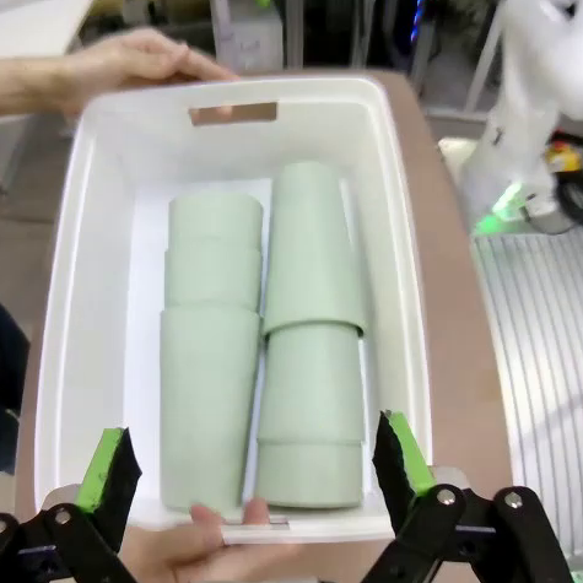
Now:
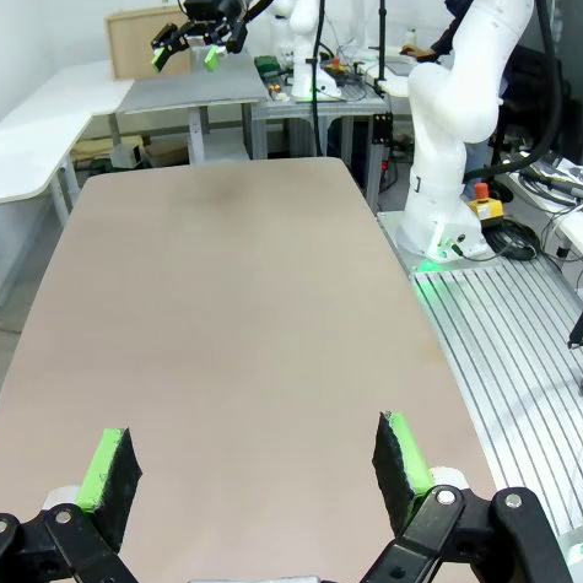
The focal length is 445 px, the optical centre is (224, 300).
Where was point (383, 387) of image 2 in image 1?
[438, 432]
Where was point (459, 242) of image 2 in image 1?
[528, 201]
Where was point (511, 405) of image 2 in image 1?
[548, 414]
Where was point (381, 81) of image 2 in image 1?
out of view
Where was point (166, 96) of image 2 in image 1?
out of view
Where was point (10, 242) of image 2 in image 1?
[14, 118]
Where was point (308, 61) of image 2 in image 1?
out of view
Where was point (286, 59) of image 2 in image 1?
out of view
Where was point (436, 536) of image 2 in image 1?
on the gripper
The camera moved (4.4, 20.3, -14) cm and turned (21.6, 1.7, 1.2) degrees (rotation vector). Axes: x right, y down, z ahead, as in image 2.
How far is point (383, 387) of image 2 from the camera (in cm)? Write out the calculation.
Same point in image 1: (438, 432)
Lens distortion: too large to triangulate
Depth: about 52.3 cm
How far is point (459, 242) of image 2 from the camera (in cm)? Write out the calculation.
Same point in image 1: (528, 201)
Lens distortion: too large to triangulate
Depth: about 89.5 cm
